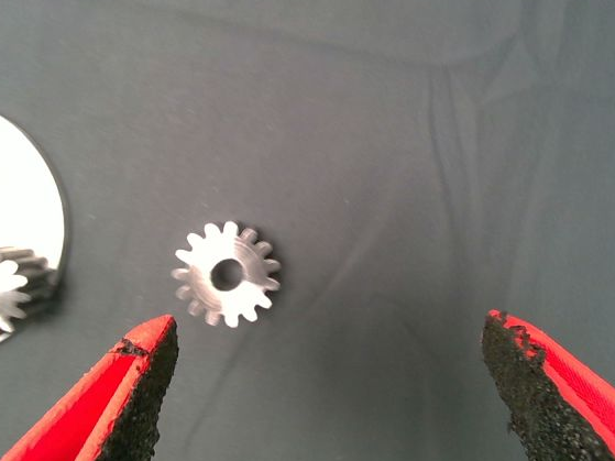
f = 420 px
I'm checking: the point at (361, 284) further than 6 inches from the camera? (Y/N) Y
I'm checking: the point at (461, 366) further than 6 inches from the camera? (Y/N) Y
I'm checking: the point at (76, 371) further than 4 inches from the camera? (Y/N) Y
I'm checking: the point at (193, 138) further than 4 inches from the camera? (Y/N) Y
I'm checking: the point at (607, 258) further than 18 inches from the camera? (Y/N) N
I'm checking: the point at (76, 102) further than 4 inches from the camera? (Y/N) Y
